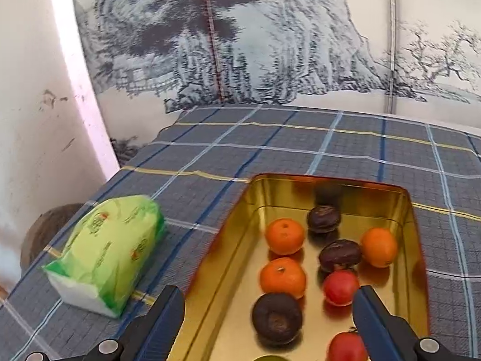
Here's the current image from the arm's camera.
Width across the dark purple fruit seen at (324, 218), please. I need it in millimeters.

36 millimeters.

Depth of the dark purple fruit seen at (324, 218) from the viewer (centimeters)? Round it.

29 centimeters.

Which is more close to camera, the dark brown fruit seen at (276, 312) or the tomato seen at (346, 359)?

The tomato.

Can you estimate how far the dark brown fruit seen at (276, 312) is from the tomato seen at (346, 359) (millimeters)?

63 millimeters.

